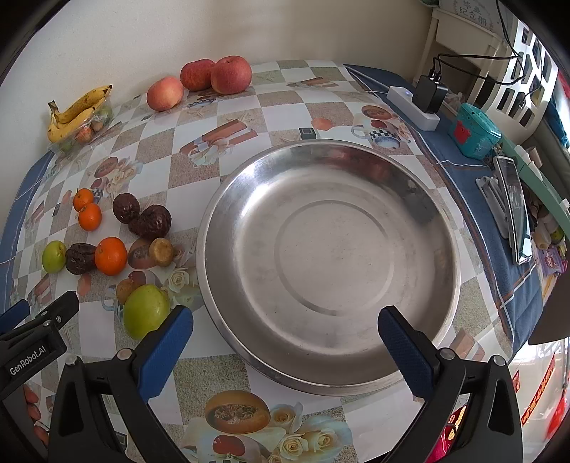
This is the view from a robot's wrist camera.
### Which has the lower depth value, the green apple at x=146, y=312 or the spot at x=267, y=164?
The nearer one is the green apple at x=146, y=312.

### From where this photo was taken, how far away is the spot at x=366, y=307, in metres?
It's 0.175 m away.

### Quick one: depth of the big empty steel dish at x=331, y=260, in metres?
0.193 m.

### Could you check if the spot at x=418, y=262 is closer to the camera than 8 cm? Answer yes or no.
No

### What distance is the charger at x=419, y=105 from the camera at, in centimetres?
It's about 27.6 cm away.

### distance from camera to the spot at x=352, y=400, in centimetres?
13.6 cm, roughly.

